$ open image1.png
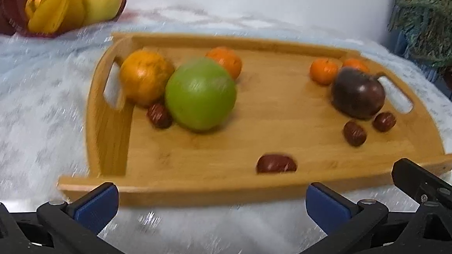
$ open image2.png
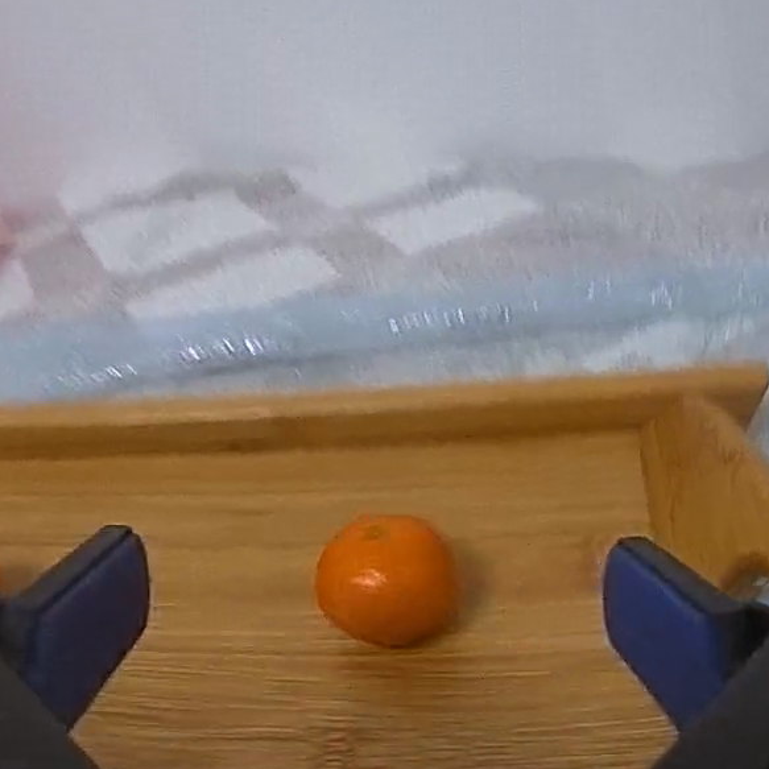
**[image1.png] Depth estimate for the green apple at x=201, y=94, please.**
Around 8.7 inches.

